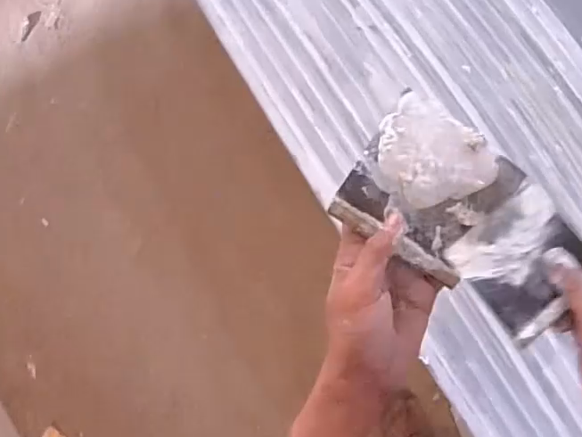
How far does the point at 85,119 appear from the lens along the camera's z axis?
159.8cm

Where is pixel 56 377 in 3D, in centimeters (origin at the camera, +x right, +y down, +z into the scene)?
(-70.3, 43.6, 145.4)

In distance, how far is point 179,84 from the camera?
1.615m

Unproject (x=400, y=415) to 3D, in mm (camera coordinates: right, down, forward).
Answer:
(257, 480, 1257)

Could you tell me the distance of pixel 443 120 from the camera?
35.9 centimetres

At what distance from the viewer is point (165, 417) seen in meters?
1.421

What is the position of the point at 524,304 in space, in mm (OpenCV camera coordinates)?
(160, 59, 350)

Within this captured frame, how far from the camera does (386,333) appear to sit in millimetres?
357

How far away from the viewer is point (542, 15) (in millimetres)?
644

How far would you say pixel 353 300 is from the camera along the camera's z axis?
0.354 metres

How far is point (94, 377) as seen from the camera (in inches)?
57.15

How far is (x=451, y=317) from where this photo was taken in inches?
23.34
